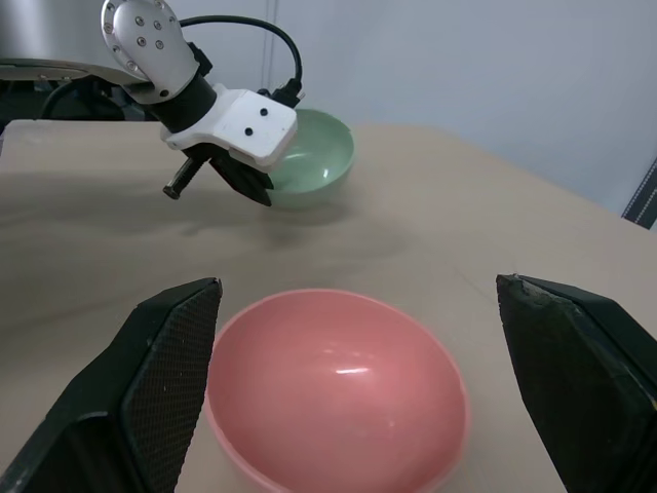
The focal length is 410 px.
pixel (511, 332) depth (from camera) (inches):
4
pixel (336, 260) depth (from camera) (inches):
15
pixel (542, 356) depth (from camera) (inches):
3
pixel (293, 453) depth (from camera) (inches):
8
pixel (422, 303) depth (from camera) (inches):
14
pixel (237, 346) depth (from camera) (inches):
9
